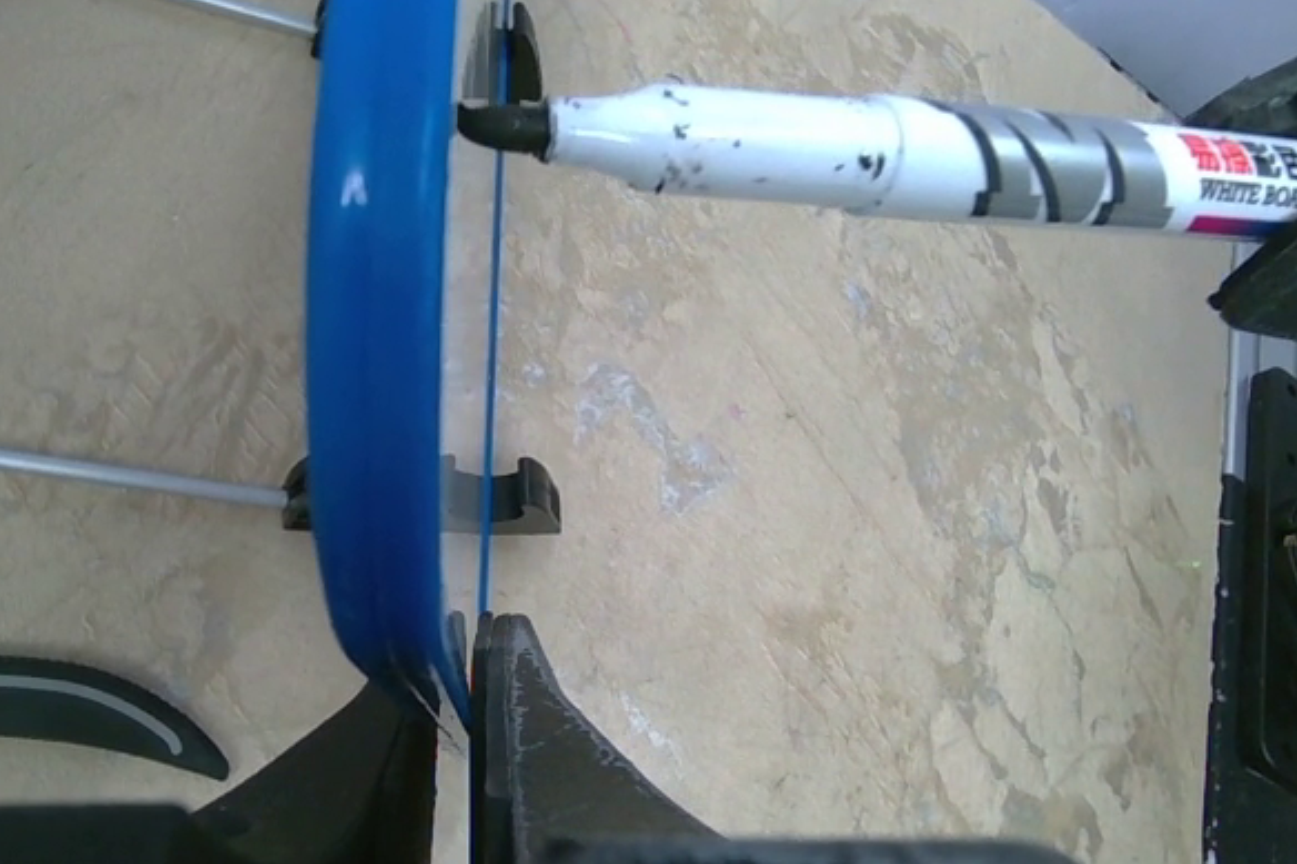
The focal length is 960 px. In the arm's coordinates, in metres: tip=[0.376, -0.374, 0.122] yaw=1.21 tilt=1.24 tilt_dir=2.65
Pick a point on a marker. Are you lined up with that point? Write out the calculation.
Marker: at (880, 156)
Where the gripper would land if it went straight down: (342, 715)
Error right in the image ≈ 0.002 m
Error up in the image ≈ 0.020 m
Image right, in the arm's axes = (cos(yaw), sin(yaw)) = (cos(1.21), sin(1.21)) = (0.353, 0.936)
Image up, in the arm's axes = (-sin(yaw), cos(yaw)) = (-0.936, 0.353)
Move = error right × image right + error up × image up = 0.002 × (0.353, 0.936) + 0.020 × (-0.936, 0.353) = (-0.018, 0.009) m
New position = tip + move = (0.376, -0.374) + (-0.018, 0.009) = (0.358, -0.365) m
Length of the move = √((-0.018)² + 0.009²) = 0.02012 m
Lined up (within 0.02 m)? 0.02012 ≥ 0.02, so no
